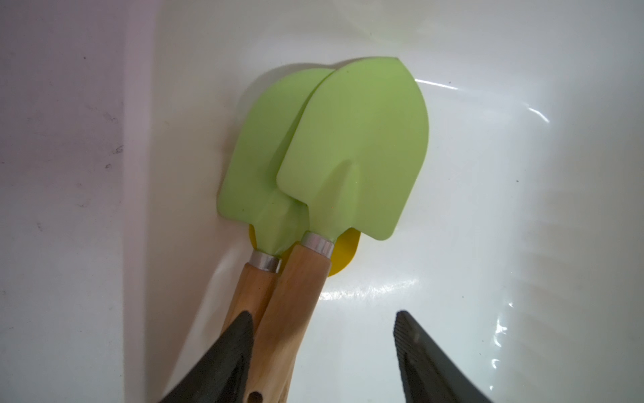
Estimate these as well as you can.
<question>Which vertical direction in image space increases the gripper's clearance from the shovel at pixel x=354, y=157?</question>
<answer>down</answer>
<question>To line up with the handle at pixel x=296, y=294, does the gripper go right or left?</question>
<answer>left</answer>
<question>Assuming the shovel at pixel x=354, y=157 does not move, does the gripper need to slide leftward to line up with it? Write 1 for yes and 0 for no.</question>
<answer>0</answer>
<question>To put the shovel at pixel x=354, y=157 at the handle at pixel x=296, y=294, which way in the frame must it move? Answer with up or down.</question>
<answer>down</answer>
